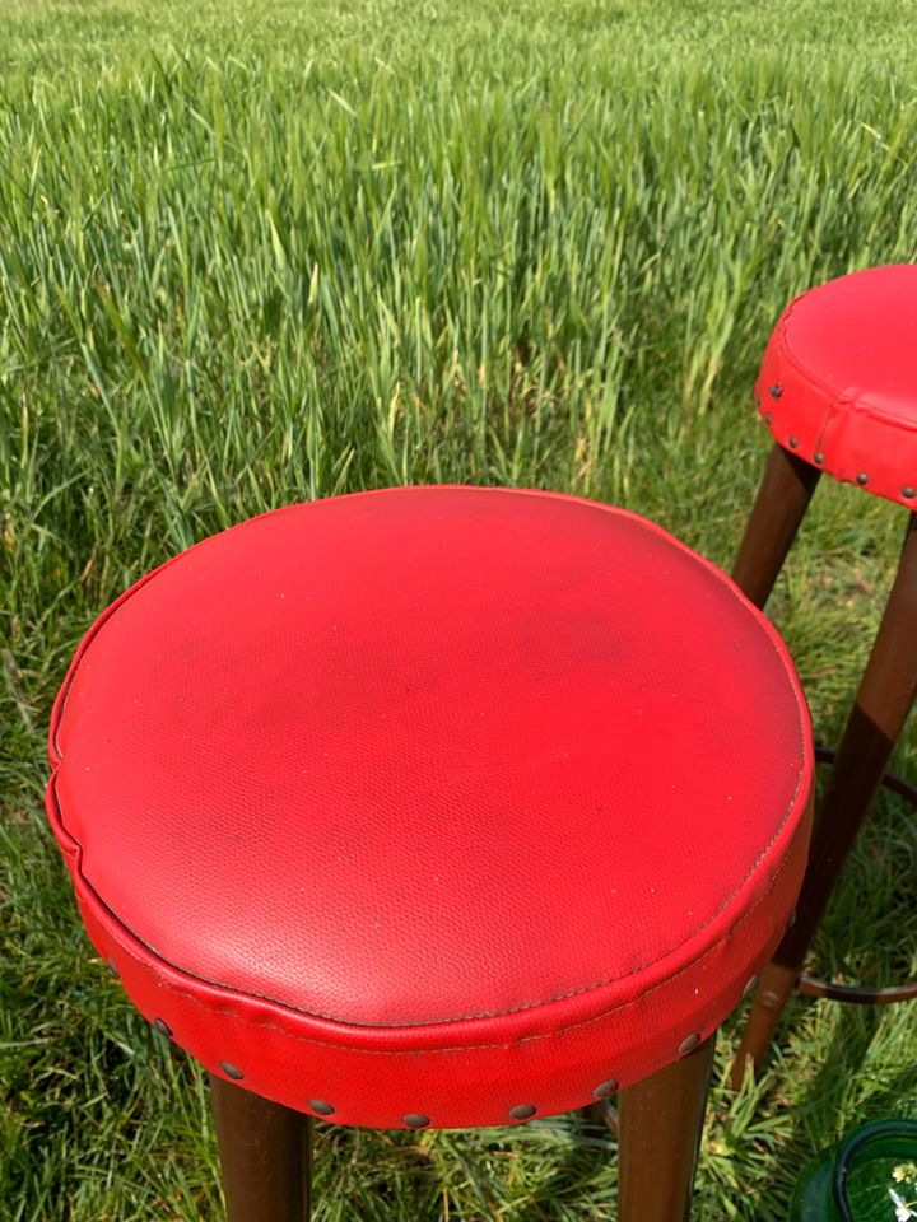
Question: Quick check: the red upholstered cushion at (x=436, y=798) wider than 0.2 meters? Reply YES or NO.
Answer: YES.

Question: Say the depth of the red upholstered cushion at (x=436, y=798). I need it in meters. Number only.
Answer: 0.606

